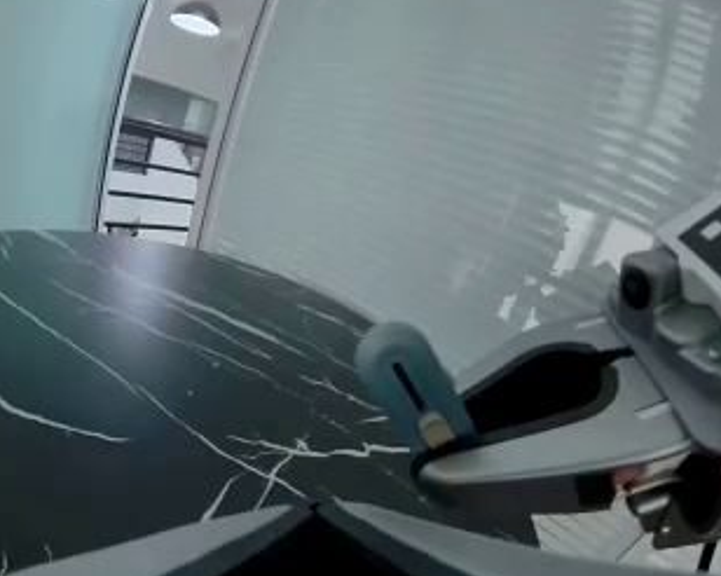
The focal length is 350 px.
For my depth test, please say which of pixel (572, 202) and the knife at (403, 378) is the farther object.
pixel (572, 202)
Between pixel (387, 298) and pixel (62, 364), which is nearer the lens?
pixel (62, 364)
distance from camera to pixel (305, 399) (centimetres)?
32.6
